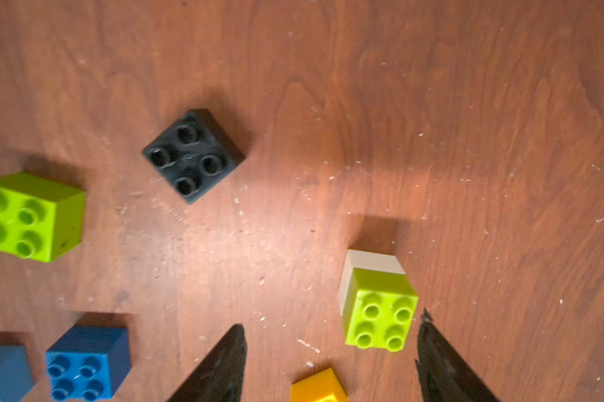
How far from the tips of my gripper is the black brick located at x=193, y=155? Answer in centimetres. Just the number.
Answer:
10.0
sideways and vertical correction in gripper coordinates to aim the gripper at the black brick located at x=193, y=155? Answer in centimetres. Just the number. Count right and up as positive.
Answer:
-7.0, 4.6
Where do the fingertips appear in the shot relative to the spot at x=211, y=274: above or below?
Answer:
below
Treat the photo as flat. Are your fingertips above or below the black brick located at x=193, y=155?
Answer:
below
